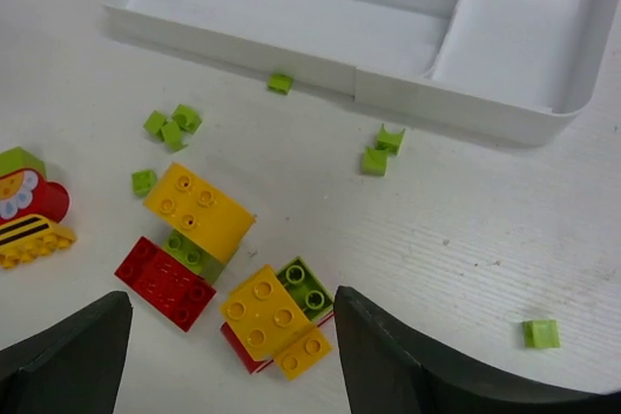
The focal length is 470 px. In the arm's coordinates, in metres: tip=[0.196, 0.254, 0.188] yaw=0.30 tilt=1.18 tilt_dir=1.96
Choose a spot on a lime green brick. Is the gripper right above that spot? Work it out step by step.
Lime green brick: at (541, 332)
Going straight down, the gripper lands at: (269, 323)
Offset right in the picture ≈ 0.145 m
Offset up in the picture ≈ -0.002 m
Picture right, in the arm's axes = (cos(yaw), sin(yaw)) = (cos(0.30), sin(0.30)) = (0.955, 0.296)
Picture up, in the arm's axes = (-sin(yaw), cos(yaw)) = (-0.296, 0.955)
Move = offset right * picture right + offset up * picture up = 0.145 * (0.955, 0.296) + (-0.002) * (-0.296, 0.955) = (0.139, 0.041) m
New position = tip + move = (0.196, 0.254) + (0.139, 0.041) = (0.335, 0.295) m
Distance to move = sqrt(0.139^2 + 0.041^2) = 0.145 m
Lined up (within 0.02 m)? 0.145 >= 0.02, so no
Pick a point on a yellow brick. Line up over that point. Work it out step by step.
Yellow brick: at (189, 203)
Going straight down, the gripper lands at: (269, 323)
Offset right in the picture ≈ -0.045 m
Offset up in the picture ≈ 0.070 m
Picture right, in the arm's axes = (cos(yaw), sin(yaw)) = (cos(0.30), sin(0.30)) = (0.955, 0.296)
Picture up, in the arm's axes = (-sin(yaw), cos(yaw)) = (-0.296, 0.955)
Move = offset right * picture right + offset up * picture up = -0.045 * (0.955, 0.296) + 0.070 * (-0.296, 0.955) = (-0.064, 0.054) m
New position = tip + move = (0.196, 0.254) + (-0.064, 0.054) = (0.132, 0.308) m
Distance to move = sqrt((-0.064)^2 + 0.054^2) = 0.084 m
Lined up to begin with (within 0.02 m)? 0.084 >= 0.02, so no
